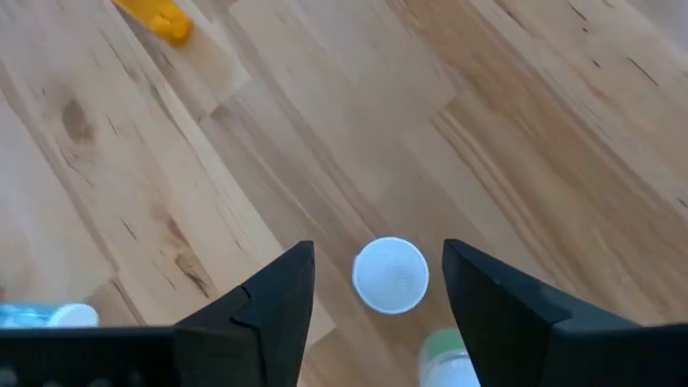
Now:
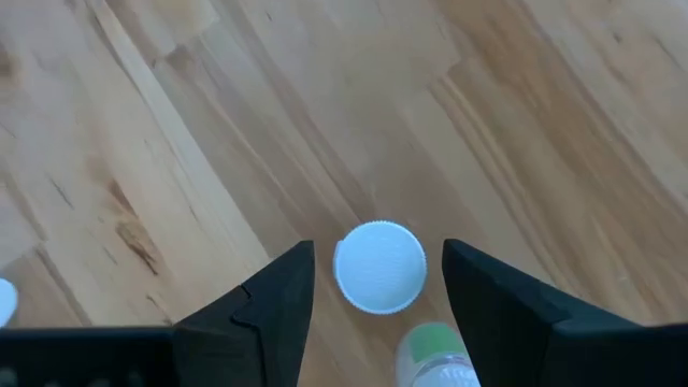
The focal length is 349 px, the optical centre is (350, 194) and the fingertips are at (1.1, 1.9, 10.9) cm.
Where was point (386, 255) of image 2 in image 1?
[394, 265]
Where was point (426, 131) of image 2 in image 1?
[431, 159]
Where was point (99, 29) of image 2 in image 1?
[157, 97]
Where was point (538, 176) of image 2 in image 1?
[535, 191]
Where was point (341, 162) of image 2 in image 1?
[359, 193]
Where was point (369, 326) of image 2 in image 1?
[384, 326]
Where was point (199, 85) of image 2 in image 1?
[238, 136]
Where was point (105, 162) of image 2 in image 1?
[165, 205]
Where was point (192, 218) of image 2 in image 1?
[237, 248]
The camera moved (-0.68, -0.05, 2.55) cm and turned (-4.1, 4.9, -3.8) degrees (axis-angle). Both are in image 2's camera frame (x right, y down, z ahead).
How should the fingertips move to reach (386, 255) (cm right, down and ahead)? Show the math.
In image 1: (394, 265)
Lens distortion: small
With the camera's turn undone = (394, 265) rotated by (4.1, -4.9, 3.8) degrees = (360, 241)
Shift in x = 360 - 386 = -26 px
Pixels from centre = 360 - 350 = 10 px
Depth = (focal length × move right - pixels from centre × move ahead) / shift = (349 × (-0.68) - 10 × 2.55) / (-26) = (-237.32 - 25.5) / (-26) = -262.82 / (-26) = 10.1 cm
Right of the camera = (x - centre x) × depth / focal length = (386 - 350) × 10.1 / 349 = 1.0 cm
Down from the camera = (y - centre y) × depth / focal length = (255 - 194) × 10.1 / 349 = 1.8 cm
Offset = (right, down, depth) - fingertips = (1.0, 1.8, 10.1) - (1.1, 1.9, 10.9) = (-0.1, -0.1, -0.8) cm
Is that point where the fingertips would close? yes
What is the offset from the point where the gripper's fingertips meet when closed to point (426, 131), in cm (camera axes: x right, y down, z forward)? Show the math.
In image 1: (431, 159)
Lens distortion: small
With the camera's turn undone = (431, 159) rotated by (4.1, -4.9, 3.8) degrees = (404, 139)
Shift in x = 404 - 426 = -22 px
Pixels from centre = 404 - 350 = 54 px
Depth = (focal length × move right - pixels from centre × move ahead) / shift = (349 × (-0.68) - 54 × 2.55) / (-22) = (-237.32 - 137.7) / (-22) = -375.02 / (-22) = 17.0 cm
Right of the camera = (x - centre x) × depth / focal length = (426 - 350) × 17.0 / 349 = 3.7 cm
Down from the camera = (y - centre y) × depth / focal length = (131 - 194) × 17.0 / 349 = -3.1 cm
Offset = (right, down, depth) - fingertips = (3.7, -3.1, 17.0) - (1.1, 1.9, 10.9) = (2.6, -5.0, 6.1) cm
Is that point where the fingertips would close? no
